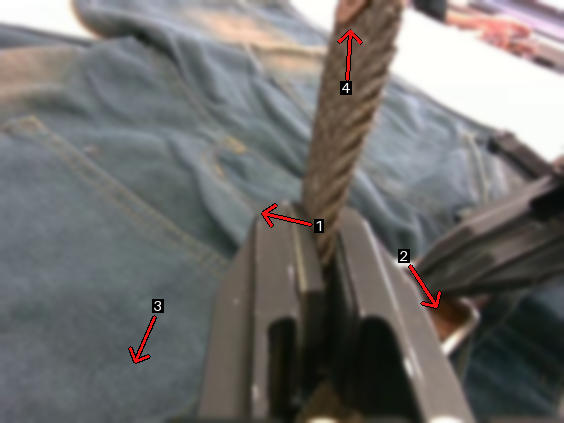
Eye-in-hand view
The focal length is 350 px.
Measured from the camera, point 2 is 147 millimetres away.
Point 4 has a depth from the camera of 79 millimetres.
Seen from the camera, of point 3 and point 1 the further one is point 3.
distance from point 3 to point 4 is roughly 124 millimetres
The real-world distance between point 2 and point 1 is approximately 107 millimetres.
